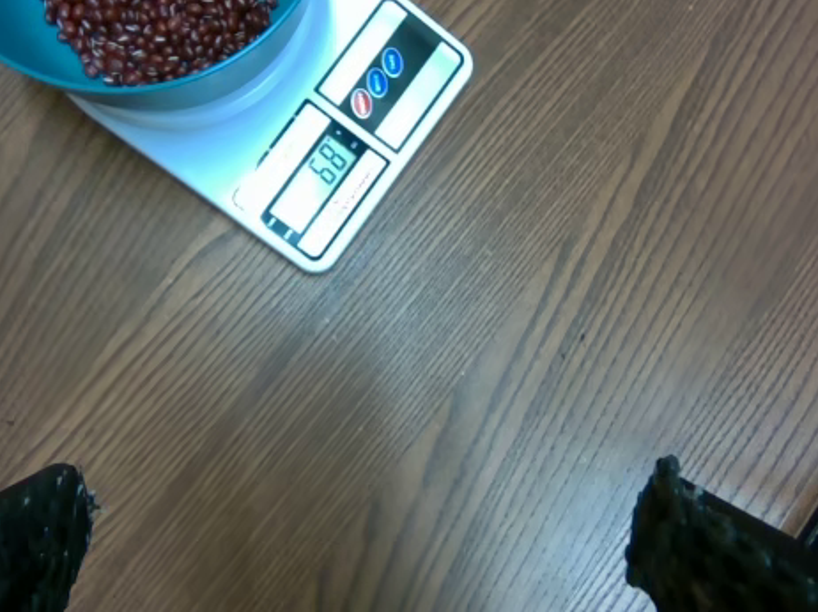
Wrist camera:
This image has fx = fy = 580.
in-plane offset from the tool axis to the white scale at (291,151) (inches; count right and down as positive): (-1.6, -0.3)
fingertips to the white scale at (291,151) along approach axis (inches): 9.1
